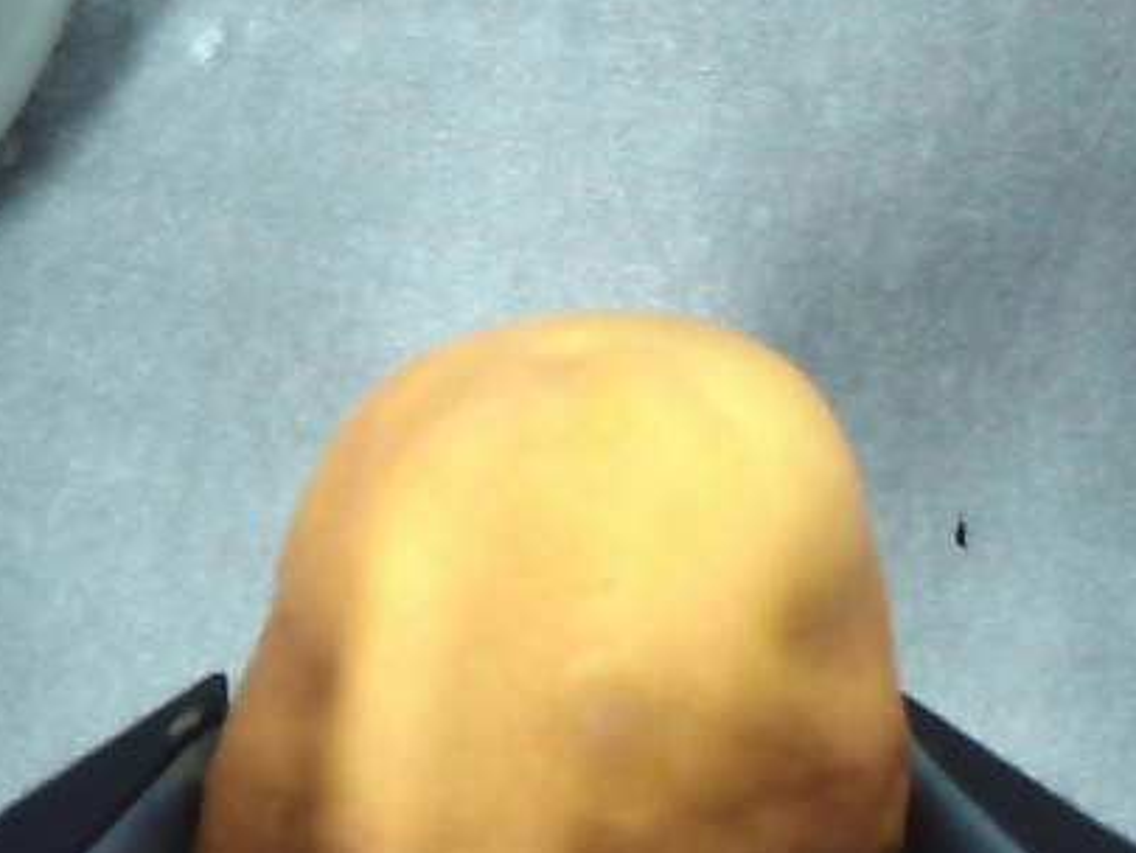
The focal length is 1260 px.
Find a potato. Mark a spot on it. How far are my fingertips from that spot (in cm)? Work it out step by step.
Where the fingertips would meet: pixel (540, 705), depth ~ 13.4 cm
Potato: pixel (559, 694), depth ~ 8.6 cm
Forward = object depth - fingertip depth = 8.6 - 13.4 = -4.8 cm
Right of the fingertips ~ 0.1 cm
Down from the fingertips ~ -1.0 cm
Distance = sqrt(forward**2 + right**2 + down**2) = sqrt((-4.8)**2 + 0.1**2 + (-1.0)**2) = 4.9 cm
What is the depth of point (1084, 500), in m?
0.265
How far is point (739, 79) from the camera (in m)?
0.283
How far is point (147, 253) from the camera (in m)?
0.299
